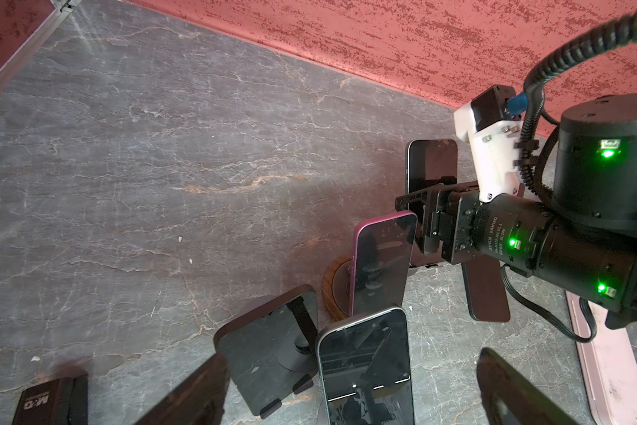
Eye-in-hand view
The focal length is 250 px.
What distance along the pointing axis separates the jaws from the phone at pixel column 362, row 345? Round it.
6 centimeters.
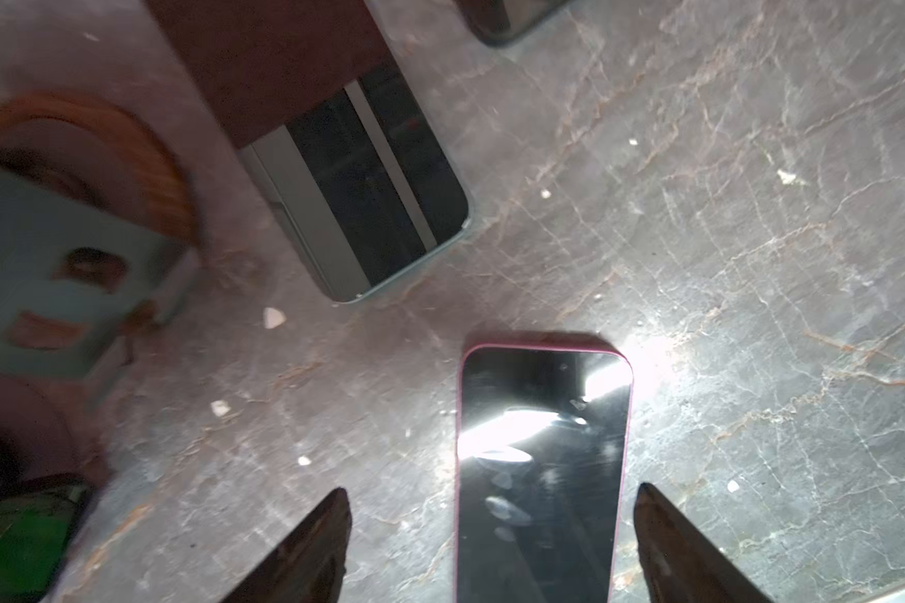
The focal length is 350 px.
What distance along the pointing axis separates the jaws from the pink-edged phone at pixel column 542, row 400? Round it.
5 centimeters.
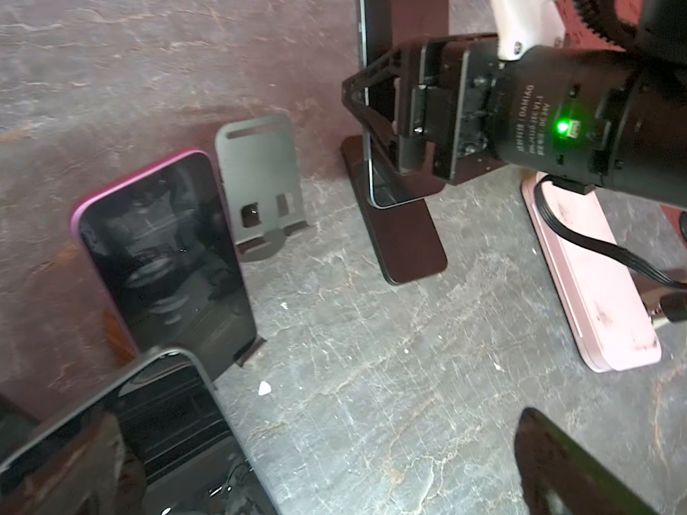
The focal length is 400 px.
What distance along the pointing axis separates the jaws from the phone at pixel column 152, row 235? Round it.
11 centimeters.
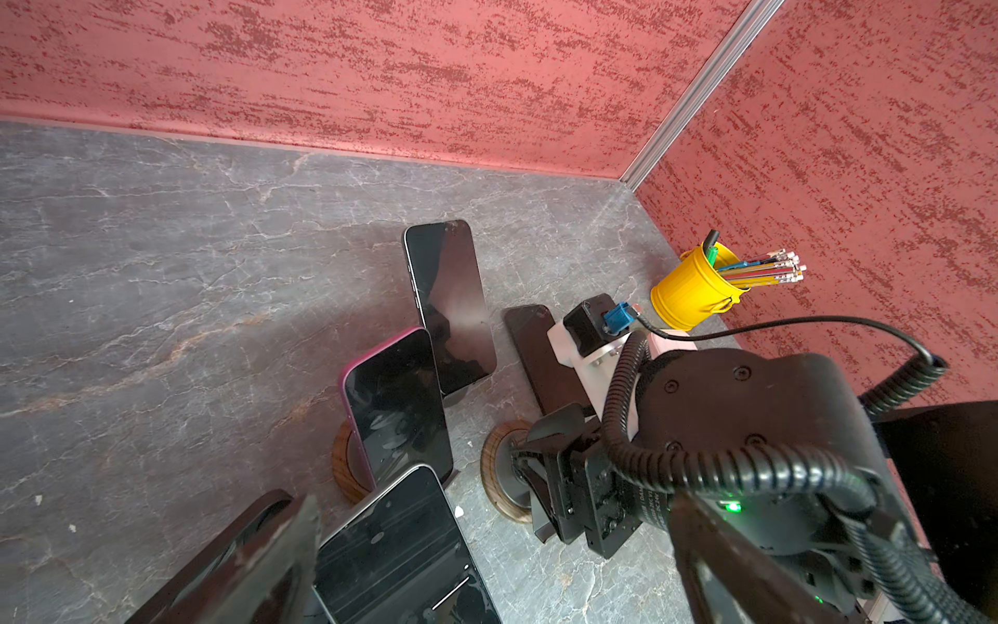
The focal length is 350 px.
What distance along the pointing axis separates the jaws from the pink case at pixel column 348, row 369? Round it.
12 centimeters.
